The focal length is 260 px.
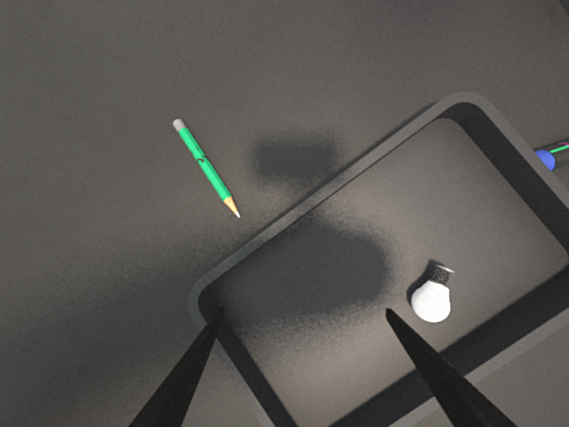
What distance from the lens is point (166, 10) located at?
0.710 feet

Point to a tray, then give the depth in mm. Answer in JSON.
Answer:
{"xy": [375, 259], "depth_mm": 186}

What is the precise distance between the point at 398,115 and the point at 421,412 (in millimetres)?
198

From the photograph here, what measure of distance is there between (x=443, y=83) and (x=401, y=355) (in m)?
0.200

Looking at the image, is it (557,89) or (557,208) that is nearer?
(557,208)

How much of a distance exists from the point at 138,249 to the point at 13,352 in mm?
141

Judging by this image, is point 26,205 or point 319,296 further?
point 26,205

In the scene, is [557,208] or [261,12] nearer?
[557,208]

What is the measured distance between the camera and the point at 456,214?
0.597ft

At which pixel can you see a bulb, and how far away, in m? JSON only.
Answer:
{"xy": [433, 296], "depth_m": 0.163}

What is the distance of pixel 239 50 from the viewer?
20.8 centimetres

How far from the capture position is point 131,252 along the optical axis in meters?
0.210

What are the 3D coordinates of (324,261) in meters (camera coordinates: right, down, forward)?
(0.029, 0.036, 0.190)

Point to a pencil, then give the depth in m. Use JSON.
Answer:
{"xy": [204, 165], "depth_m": 0.199}

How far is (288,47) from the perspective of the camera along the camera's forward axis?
0.668 feet

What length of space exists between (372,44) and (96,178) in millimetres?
248

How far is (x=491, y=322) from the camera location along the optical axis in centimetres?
17.7

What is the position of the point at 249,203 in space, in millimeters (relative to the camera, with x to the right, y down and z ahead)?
(-28, -8, 201)

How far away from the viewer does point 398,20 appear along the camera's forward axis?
0.196 m

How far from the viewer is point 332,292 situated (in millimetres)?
189
